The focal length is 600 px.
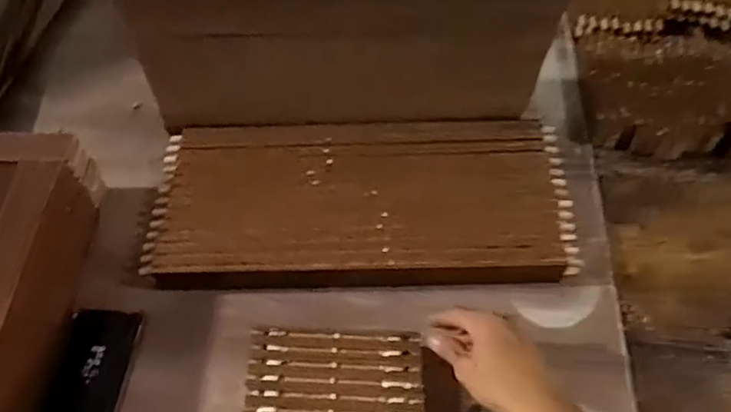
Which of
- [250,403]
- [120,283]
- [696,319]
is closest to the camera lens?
[250,403]

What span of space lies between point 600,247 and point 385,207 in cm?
25.3

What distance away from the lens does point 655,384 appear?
2.026 feet

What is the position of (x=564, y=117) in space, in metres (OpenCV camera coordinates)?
(0.266, -0.118, 0.796)

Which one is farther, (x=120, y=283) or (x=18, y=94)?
(x=18, y=94)

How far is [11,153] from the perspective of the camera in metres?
0.668

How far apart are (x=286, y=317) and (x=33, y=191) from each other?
1.008 ft

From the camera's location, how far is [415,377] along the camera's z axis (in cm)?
59.4

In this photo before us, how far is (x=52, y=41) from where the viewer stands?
900 mm

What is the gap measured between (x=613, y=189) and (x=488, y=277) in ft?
0.679

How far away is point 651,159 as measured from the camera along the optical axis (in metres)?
0.748

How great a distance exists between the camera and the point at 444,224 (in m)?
0.683

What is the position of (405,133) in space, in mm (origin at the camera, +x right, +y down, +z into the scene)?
(51, -92, 755)

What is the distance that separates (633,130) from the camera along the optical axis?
0.739 metres

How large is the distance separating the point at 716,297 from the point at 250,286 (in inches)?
20.57

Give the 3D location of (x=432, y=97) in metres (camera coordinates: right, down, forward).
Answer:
(0.085, -0.137, 0.751)

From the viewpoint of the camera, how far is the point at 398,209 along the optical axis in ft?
2.264

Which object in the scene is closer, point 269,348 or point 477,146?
point 269,348

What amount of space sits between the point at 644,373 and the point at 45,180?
0.671m

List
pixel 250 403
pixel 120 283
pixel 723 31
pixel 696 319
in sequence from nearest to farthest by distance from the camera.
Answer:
pixel 250 403
pixel 696 319
pixel 120 283
pixel 723 31

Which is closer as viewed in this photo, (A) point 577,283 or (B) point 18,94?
(A) point 577,283

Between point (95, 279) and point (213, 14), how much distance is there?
1.156 ft

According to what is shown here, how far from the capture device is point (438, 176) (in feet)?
2.337
